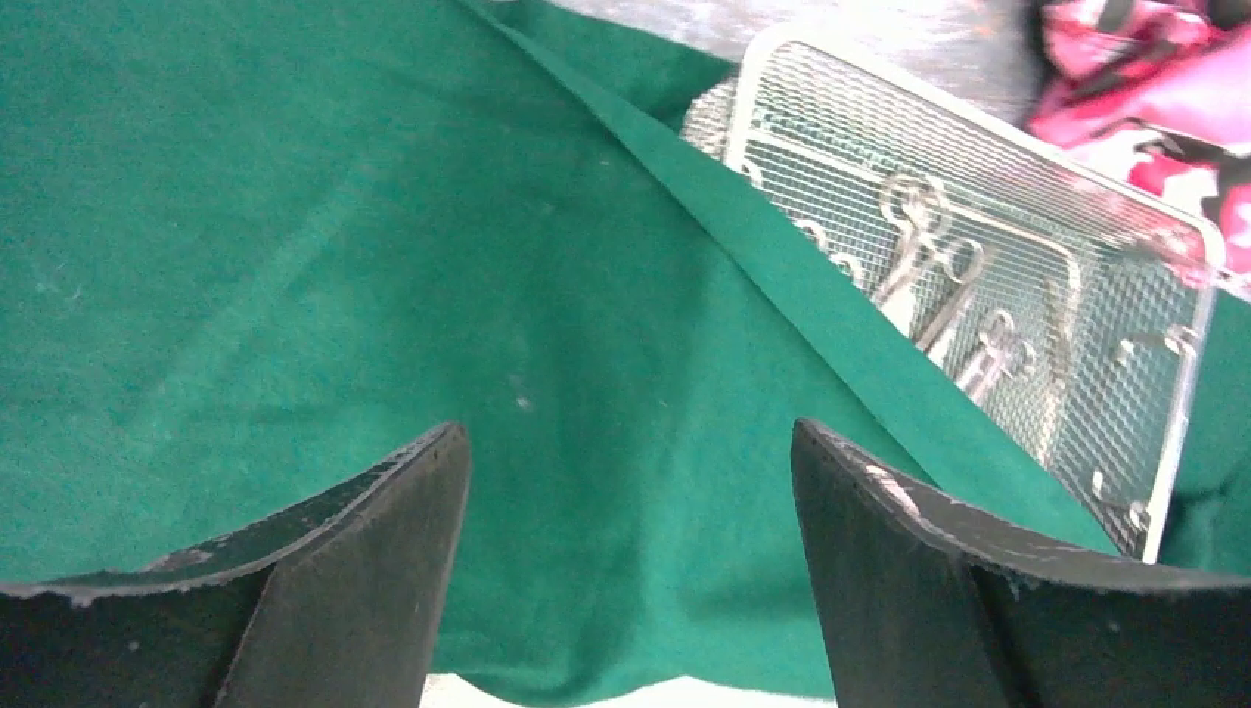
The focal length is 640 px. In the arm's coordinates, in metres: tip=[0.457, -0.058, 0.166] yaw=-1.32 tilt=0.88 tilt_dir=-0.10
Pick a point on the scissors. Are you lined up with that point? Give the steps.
Scissors: at (1005, 357)
Where the gripper would land, going straight down: (513, 383)
Error right in the image ≈ 0.332 m
Error up in the image ≈ -0.001 m
Image right, in the arm's axes = (cos(yaw), sin(yaw)) = (cos(-1.32), sin(-1.32)) = (0.248, -0.969)
Image up, in the arm's axes = (-sin(yaw), cos(yaw)) = (0.969, 0.248)
Move = error right × image right + error up × image up = 0.332 × (0.248, -0.969) + (-0.001) × (0.969, 0.248) = (0.081, -0.322) m
Goal = tip + move = (0.457, -0.058) + (0.081, -0.322) = (0.538, -0.380) m
Distance to move = √(0.081² + (-0.322)²) = 0.332 m
Lined up (within 0.02 m)? 0.332 ≥ 0.02, so no
